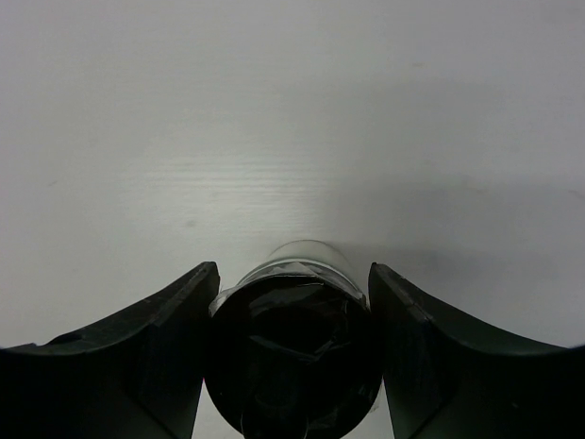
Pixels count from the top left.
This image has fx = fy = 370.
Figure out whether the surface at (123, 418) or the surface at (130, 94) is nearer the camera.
the surface at (123, 418)

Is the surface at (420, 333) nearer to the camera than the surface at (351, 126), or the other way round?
the surface at (420, 333)

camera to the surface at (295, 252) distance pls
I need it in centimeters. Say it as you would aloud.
twenty-one centimetres

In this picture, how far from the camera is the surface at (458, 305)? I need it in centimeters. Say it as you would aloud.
twenty-three centimetres

